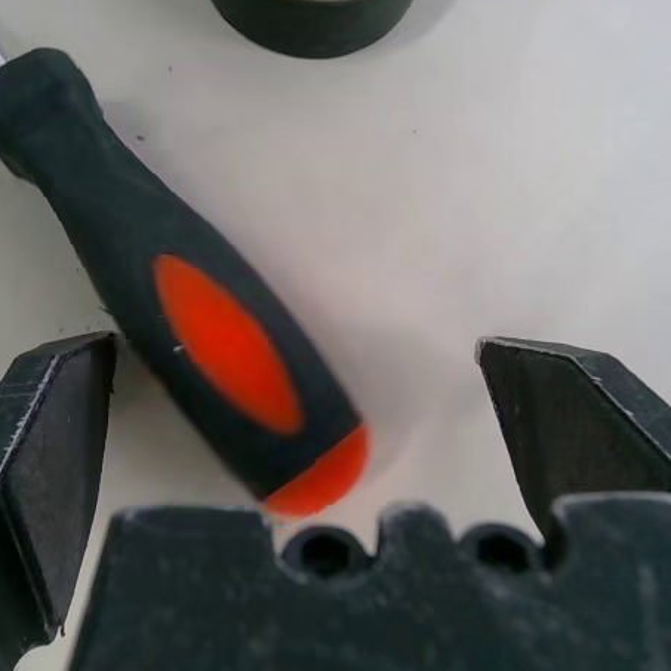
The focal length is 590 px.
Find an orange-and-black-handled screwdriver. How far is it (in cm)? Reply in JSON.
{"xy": [197, 313], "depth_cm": 9.8}
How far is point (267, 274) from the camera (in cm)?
10.7
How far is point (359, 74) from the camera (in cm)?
12.0
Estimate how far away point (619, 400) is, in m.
0.067
